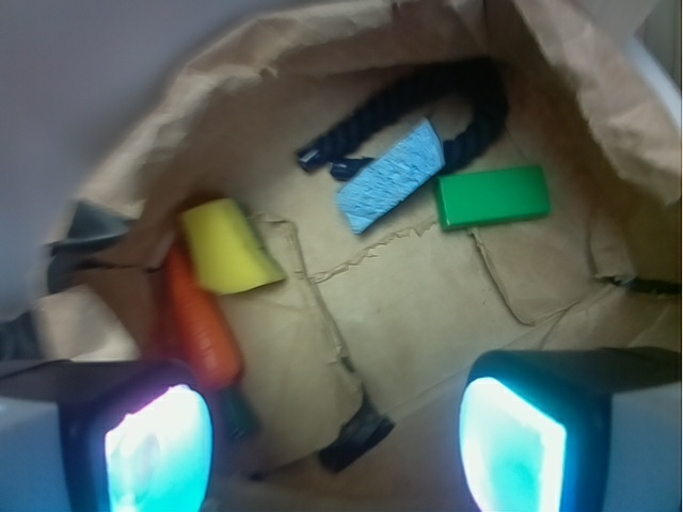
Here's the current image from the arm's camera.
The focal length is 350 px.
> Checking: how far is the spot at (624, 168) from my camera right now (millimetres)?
118 mm
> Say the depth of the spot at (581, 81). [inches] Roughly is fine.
4 in
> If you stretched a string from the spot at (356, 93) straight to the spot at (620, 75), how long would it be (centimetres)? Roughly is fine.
14 cm
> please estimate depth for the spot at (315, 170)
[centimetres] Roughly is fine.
23 cm
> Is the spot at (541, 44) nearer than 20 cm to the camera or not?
Yes
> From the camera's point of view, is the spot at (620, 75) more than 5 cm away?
Yes
